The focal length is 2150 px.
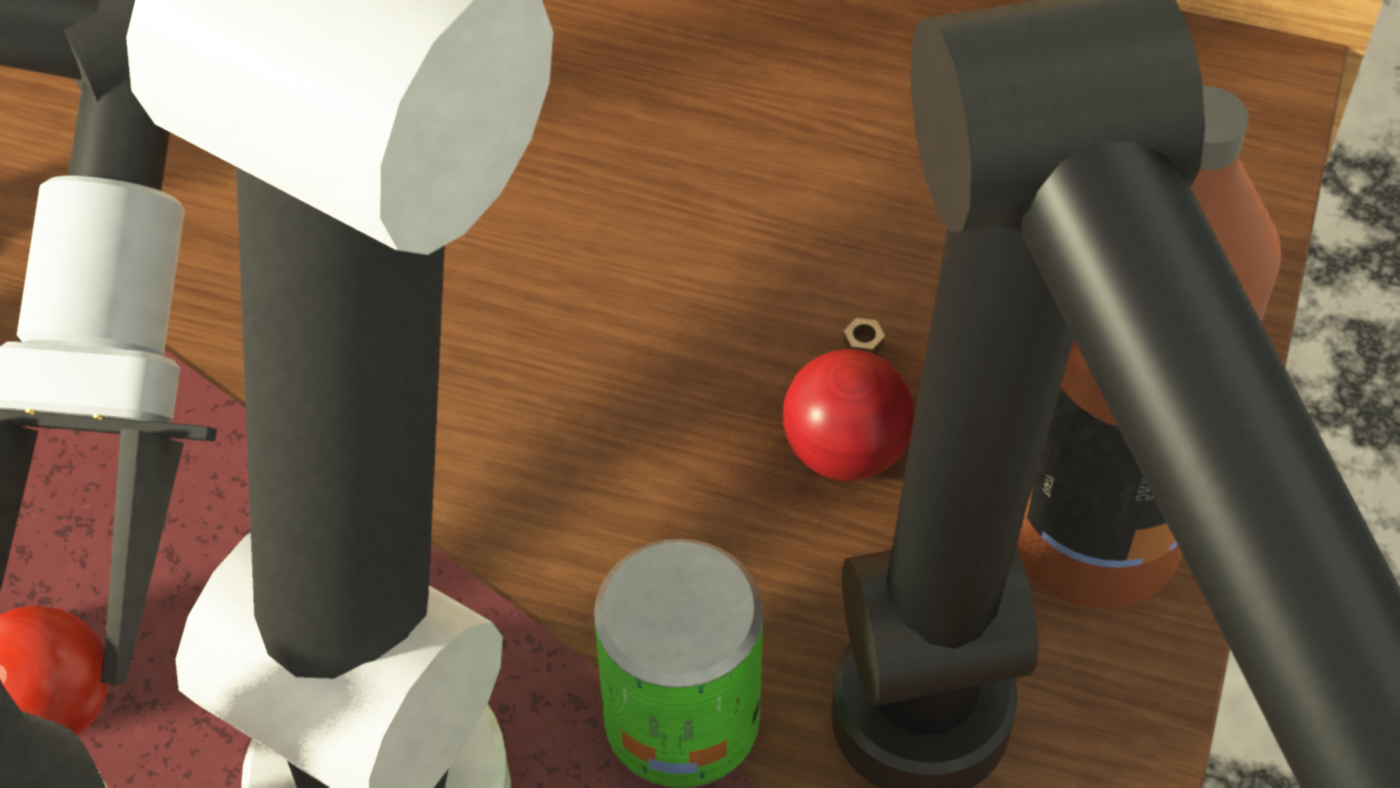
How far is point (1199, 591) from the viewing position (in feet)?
3.519

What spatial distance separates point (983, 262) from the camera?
2.254 feet

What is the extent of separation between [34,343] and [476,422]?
0.252m

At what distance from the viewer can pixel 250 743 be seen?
99.1 centimetres

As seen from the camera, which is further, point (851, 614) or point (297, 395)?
point (851, 614)

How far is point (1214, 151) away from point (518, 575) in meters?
0.424

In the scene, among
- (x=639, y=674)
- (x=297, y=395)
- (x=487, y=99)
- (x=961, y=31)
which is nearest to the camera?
(x=961, y=31)

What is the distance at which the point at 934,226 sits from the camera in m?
1.209

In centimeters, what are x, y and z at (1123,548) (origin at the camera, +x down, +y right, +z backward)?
(7.3, 20.1, -102.0)

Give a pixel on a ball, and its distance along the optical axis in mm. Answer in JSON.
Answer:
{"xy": [848, 415], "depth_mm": 1062}

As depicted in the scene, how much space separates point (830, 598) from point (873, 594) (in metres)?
0.153

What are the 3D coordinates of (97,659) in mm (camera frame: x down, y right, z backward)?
(116, -262, -937)

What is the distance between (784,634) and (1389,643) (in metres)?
0.492

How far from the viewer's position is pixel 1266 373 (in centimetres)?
61.3

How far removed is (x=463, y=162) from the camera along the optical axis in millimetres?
684

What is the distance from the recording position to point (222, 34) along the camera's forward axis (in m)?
0.654

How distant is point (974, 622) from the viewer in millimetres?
903

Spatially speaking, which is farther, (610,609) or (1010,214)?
(610,609)
